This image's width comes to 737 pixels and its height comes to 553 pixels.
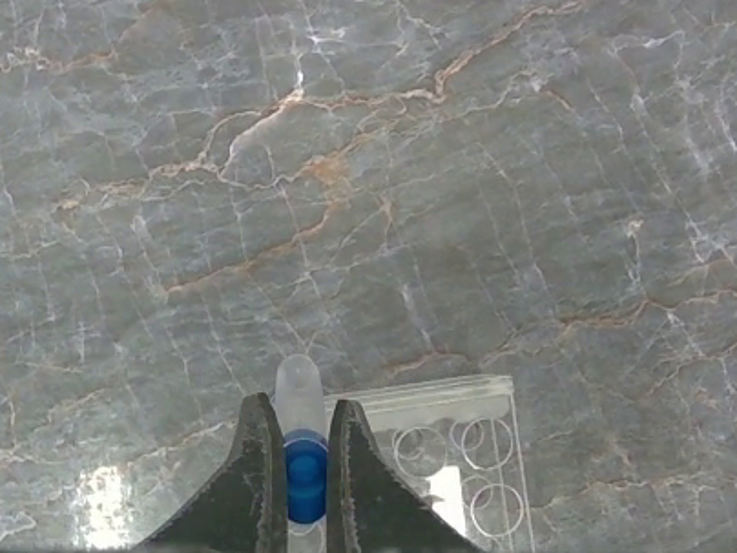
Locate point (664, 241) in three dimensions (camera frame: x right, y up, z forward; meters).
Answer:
(0.100, 0.011, 0.248)

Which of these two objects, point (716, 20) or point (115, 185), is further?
point (716, 20)

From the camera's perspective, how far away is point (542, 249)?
0.245m

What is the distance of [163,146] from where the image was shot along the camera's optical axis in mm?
239

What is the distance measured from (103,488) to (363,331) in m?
0.099

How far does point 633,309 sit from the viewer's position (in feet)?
0.801

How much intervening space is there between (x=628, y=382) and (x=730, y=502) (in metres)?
0.052

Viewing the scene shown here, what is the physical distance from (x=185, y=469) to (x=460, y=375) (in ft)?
0.313

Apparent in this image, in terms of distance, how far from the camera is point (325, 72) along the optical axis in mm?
247

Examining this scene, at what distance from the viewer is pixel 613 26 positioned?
25.7 centimetres

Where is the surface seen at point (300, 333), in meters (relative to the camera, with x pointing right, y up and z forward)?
(-0.023, -0.019, 0.235)

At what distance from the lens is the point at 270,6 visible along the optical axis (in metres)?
0.249

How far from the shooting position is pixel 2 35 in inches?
9.46

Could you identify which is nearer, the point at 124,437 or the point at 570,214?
the point at 124,437

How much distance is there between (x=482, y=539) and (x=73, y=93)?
0.662 feet

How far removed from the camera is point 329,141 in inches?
9.61

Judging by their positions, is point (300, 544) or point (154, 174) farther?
point (154, 174)
